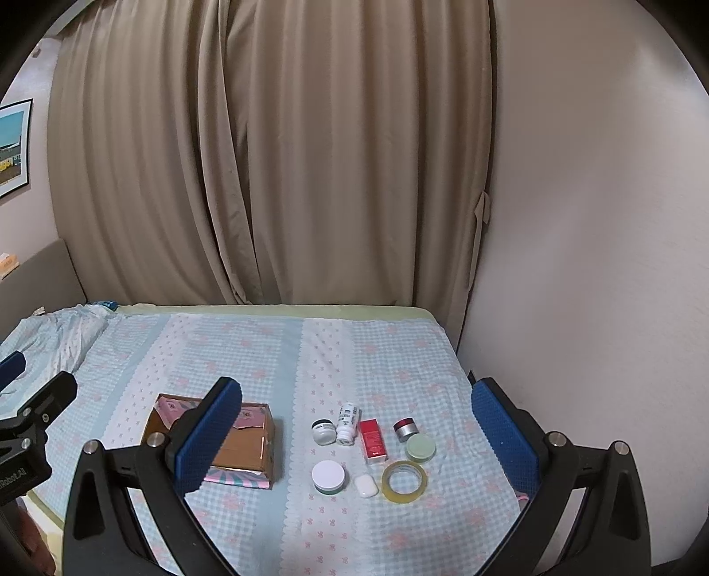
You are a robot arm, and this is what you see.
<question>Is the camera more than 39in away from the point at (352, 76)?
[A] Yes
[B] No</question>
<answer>[B]</answer>
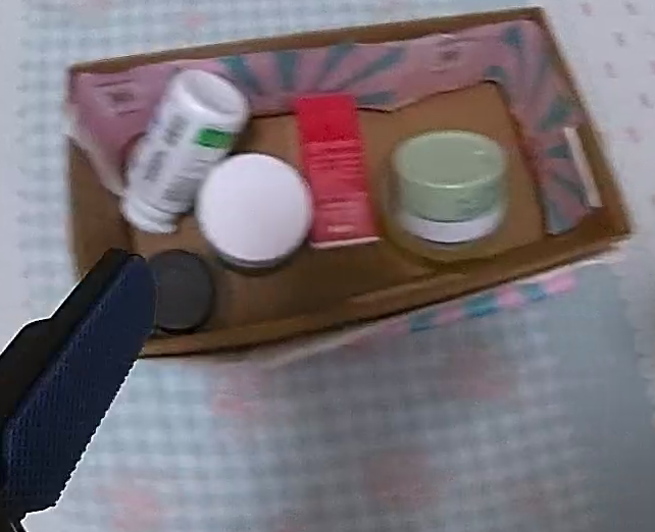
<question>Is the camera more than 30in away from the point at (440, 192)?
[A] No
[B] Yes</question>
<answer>[A]</answer>
